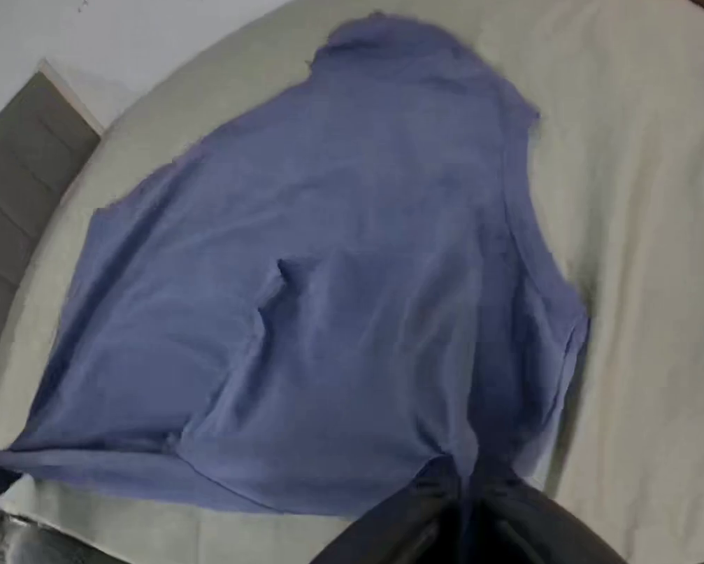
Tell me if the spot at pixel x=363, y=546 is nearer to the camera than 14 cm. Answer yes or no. Yes.
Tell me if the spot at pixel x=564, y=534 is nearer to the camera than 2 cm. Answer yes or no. No.
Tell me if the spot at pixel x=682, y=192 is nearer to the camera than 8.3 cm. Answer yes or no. No.
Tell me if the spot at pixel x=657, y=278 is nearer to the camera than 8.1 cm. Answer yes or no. No.
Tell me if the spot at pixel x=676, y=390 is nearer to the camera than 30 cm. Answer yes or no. Yes.
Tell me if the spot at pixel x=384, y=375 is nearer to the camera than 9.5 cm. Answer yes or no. No.
